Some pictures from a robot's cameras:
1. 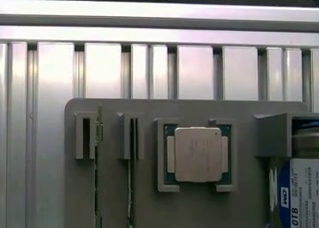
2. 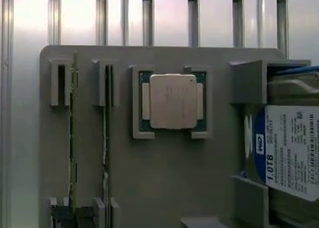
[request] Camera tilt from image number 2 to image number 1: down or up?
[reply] up
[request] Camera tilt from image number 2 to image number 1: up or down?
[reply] up
